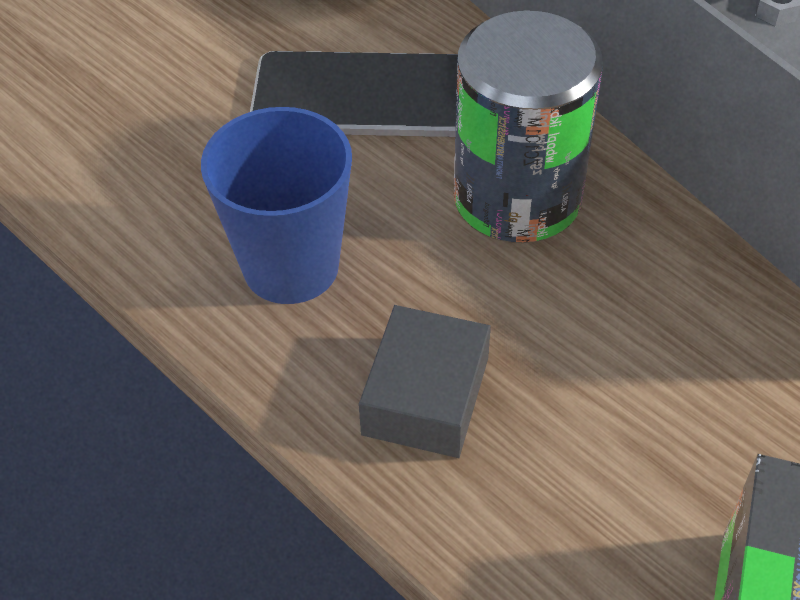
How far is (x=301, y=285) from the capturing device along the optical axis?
642 millimetres

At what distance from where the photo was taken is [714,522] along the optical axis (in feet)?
1.88

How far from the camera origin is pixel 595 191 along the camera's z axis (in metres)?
0.70

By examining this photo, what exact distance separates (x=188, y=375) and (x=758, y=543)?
0.30 meters

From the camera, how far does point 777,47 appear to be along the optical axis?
2.540 ft

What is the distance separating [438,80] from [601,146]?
0.11 meters

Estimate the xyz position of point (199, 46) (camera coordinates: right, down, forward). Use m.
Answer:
(-0.131, -0.165, 0.788)

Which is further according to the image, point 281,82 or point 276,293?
point 281,82

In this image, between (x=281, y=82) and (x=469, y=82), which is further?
(x=281, y=82)

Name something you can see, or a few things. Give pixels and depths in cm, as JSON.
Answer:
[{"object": "phone", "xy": [364, 90], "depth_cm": 74.8}, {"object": "can", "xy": [524, 124], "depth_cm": 60.4}]

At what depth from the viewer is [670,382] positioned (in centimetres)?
62.1

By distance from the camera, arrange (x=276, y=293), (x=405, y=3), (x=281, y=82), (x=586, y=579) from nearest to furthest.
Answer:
(x=586, y=579) → (x=276, y=293) → (x=281, y=82) → (x=405, y=3)

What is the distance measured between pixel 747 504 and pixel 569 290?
0.19 m

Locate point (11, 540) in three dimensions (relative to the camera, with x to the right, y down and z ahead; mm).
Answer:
(-460, 285, 1430)

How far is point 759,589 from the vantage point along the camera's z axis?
471 millimetres

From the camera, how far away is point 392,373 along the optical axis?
591 mm

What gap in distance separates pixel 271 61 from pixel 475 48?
19.3 centimetres

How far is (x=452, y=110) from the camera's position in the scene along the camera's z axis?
28.96 inches
